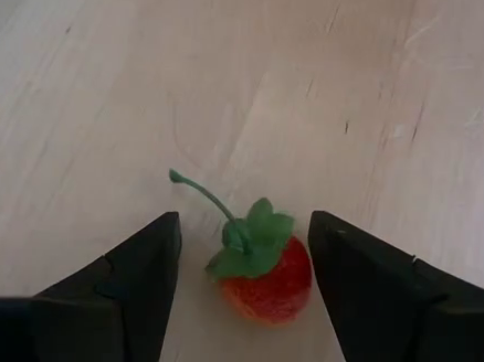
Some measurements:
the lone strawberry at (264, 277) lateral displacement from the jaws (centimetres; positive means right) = 0.6
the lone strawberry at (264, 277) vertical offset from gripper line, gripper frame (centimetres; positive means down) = 0.5
